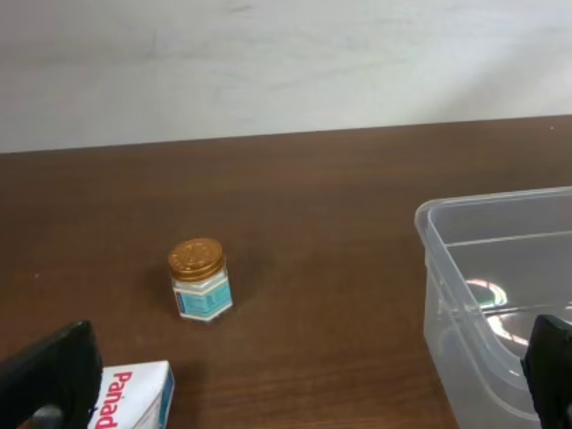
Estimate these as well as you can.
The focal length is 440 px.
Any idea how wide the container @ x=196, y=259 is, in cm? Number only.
3.8
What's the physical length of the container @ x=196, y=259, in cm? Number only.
5.9
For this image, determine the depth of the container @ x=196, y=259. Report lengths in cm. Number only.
30.8
